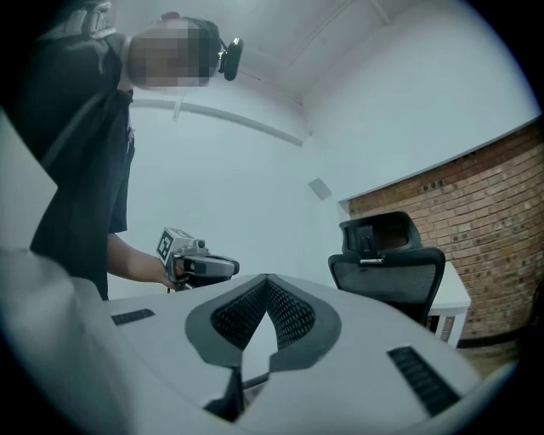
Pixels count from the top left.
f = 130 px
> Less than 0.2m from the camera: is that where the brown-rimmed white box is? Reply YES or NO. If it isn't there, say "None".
None
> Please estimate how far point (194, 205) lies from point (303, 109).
About 2.006m.
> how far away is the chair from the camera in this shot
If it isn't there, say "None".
About 0.349m.
